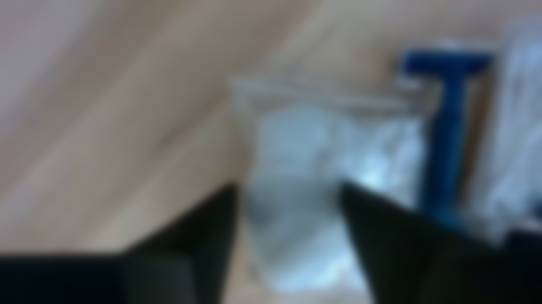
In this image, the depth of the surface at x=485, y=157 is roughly 4.7 inches.
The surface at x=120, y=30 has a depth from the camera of 5.0 inches.
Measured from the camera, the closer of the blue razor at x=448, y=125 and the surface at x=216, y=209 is the surface at x=216, y=209.
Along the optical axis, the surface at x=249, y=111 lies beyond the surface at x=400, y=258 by 2.3 inches.
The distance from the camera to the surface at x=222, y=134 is 5.1 inches.
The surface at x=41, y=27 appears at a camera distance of 4.9 inches.
